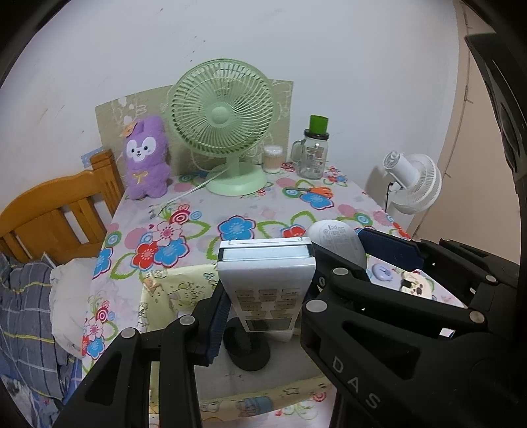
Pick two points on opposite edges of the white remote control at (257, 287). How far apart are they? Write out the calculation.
True span ≈ 4.3 cm
Opposite edges: (224, 289), (309, 285)
Span in pixels = √((309 − 224)² + (289 − 285)²) = 85 px
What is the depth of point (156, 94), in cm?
39.9
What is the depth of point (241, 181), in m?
0.510
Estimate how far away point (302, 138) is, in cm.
63.3
